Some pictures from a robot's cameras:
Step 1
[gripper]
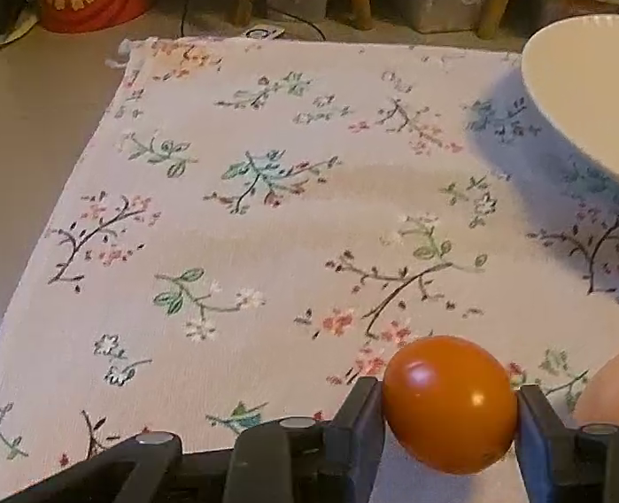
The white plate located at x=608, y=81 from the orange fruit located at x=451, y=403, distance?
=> 10in
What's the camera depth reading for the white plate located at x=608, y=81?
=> 12in
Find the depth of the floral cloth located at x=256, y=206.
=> 11in
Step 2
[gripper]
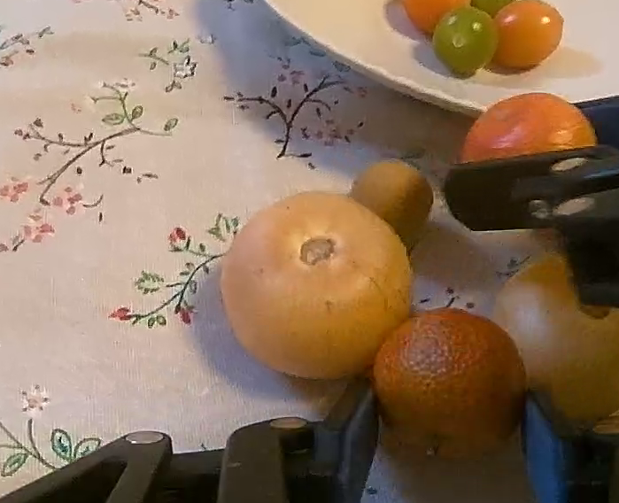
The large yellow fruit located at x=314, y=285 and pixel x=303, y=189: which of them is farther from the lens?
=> pixel x=303, y=189
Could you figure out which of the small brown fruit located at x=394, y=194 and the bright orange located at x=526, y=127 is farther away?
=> the small brown fruit
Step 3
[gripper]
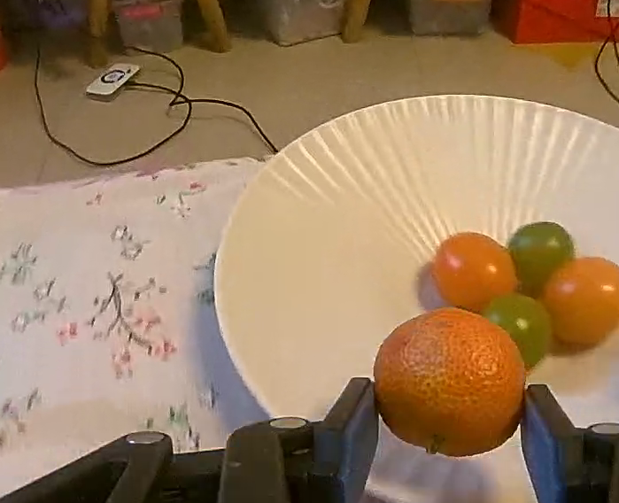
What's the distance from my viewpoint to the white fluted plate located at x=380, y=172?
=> 11in
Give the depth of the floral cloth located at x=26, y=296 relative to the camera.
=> 11in
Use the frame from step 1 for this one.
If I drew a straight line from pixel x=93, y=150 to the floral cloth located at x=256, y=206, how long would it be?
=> 4in
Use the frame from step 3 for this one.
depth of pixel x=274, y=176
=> 11in
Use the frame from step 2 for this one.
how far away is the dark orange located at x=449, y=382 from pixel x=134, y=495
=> 3in
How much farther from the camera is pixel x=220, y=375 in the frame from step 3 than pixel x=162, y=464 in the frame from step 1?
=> 6in
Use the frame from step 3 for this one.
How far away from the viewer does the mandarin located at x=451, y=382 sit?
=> 5in
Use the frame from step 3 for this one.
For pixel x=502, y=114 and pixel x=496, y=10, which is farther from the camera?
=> pixel x=496, y=10
